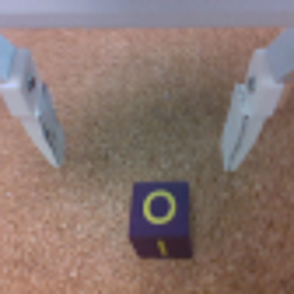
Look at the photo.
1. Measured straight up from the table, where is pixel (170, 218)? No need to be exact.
35 mm
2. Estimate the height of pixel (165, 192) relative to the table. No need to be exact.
36 mm
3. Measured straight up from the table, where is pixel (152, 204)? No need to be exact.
35 mm
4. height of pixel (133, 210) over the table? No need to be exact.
36 mm
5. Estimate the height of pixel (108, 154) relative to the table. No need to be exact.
0 mm
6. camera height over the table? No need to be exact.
227 mm
